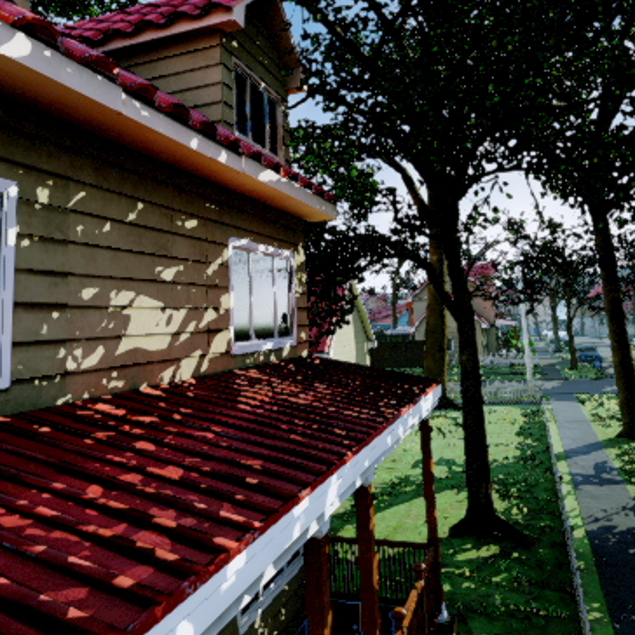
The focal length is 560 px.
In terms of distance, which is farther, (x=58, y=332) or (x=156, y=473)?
(x=58, y=332)

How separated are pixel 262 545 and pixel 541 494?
13.5 meters

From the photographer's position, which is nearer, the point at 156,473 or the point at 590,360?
the point at 156,473

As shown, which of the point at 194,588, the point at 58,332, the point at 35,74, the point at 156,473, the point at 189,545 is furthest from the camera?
the point at 58,332

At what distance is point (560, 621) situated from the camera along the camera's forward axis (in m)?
8.84

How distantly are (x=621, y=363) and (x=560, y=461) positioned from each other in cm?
518

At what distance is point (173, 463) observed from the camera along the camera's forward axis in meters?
3.45

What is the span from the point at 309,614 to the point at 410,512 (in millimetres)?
10065

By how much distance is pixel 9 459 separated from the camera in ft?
10.4

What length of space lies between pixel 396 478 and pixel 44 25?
1501 cm

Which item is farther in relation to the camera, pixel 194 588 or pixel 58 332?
pixel 58 332

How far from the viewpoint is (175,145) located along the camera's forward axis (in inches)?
197

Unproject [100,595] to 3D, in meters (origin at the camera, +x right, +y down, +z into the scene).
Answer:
(-0.75, 0.94, 2.12)

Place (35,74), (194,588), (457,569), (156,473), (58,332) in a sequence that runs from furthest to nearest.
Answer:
(457,569)
(58,332)
(35,74)
(156,473)
(194,588)

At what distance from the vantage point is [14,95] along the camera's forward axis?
12.3 feet

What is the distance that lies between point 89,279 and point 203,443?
5.57ft

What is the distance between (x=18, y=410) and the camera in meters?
3.94

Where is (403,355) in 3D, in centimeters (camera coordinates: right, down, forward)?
(764, 294, 4993)

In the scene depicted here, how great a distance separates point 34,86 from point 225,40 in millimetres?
3736

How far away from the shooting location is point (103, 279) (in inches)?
185

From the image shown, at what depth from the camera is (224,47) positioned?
6.69 m

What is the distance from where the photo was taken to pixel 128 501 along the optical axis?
2882 millimetres

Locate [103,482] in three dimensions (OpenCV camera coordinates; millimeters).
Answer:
(-1084, 809, 3037)
